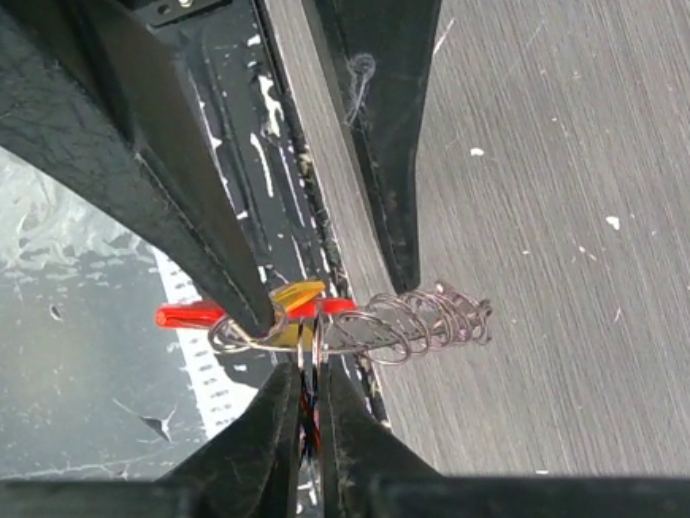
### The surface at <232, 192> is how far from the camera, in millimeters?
470 millimeters

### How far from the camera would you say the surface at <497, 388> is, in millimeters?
446 millimeters

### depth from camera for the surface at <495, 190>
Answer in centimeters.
45.0 centimeters

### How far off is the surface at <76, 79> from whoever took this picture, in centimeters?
8.3 centimeters

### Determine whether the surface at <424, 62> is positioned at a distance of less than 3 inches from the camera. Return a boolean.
False

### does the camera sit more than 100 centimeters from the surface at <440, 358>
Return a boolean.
False

